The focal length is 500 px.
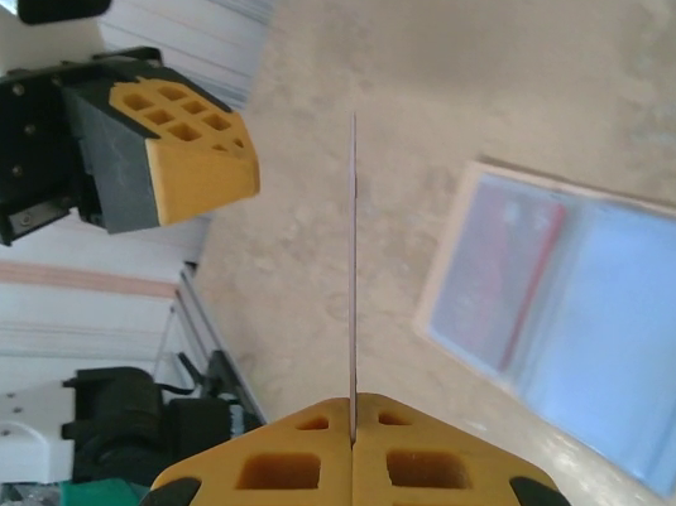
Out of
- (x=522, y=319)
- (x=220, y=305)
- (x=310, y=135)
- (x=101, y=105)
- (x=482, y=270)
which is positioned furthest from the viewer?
(x=220, y=305)

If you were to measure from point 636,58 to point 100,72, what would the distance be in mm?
230

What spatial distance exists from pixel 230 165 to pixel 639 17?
0.190m

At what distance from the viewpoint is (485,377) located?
0.255 m

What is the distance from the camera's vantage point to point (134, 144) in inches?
7.07

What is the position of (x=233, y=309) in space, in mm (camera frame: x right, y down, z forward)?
(-117, 63, 562)

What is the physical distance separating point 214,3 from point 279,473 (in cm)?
66.7

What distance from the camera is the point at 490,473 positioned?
6.5cm

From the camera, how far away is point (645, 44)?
20.9 cm

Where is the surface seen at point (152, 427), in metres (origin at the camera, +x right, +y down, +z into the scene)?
(-0.148, 0.139, 0.405)

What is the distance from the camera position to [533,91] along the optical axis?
10.06 inches

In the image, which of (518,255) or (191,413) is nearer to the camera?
(518,255)

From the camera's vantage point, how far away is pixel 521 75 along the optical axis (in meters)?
0.264

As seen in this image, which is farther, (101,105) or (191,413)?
(191,413)

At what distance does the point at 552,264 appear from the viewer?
0.229 m

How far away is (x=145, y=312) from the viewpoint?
2.460ft

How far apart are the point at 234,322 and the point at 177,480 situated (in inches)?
19.65

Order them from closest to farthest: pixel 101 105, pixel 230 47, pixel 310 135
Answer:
1. pixel 101 105
2. pixel 310 135
3. pixel 230 47

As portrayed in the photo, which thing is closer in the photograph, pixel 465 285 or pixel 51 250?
pixel 465 285

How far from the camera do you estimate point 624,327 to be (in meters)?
0.195

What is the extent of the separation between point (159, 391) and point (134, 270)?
318mm

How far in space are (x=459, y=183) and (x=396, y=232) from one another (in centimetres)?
6.1

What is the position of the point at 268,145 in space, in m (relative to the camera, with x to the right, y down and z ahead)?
(-0.076, -0.118, 0.545)
